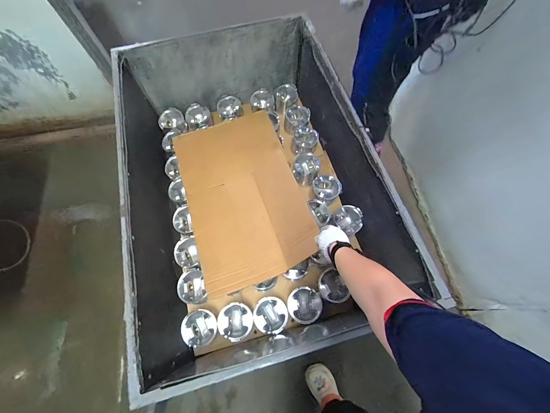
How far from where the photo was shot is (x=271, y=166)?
36.92 inches

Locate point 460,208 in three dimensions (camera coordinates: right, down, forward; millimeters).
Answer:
(843, 8, 1129)

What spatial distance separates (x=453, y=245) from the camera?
3.890 feet

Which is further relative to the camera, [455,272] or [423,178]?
[423,178]

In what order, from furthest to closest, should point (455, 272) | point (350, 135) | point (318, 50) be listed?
point (455, 272) > point (318, 50) > point (350, 135)

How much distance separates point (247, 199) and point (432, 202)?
104.0 cm

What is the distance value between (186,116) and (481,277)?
1.52 m

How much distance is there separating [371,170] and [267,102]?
0.71 meters

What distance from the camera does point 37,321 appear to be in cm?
138.6

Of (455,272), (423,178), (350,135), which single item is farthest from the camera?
(423,178)

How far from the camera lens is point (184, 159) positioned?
104.1 centimetres

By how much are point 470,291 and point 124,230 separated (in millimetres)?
1425

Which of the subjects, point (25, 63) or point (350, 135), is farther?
point (25, 63)

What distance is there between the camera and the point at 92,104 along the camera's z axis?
1.46 metres

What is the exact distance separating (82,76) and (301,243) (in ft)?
4.76

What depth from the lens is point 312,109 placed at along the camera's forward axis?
3.775 feet

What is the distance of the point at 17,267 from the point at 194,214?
1.21 meters

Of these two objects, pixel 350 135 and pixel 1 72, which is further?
pixel 1 72

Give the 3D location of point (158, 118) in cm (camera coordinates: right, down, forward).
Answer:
(-53.2, -40.1, 113.7)

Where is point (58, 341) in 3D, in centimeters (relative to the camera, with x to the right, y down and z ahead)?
(-124.8, 77.7, 142.9)

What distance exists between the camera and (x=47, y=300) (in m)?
1.42

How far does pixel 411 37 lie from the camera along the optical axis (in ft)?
2.43

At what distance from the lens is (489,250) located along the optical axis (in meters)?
1.01
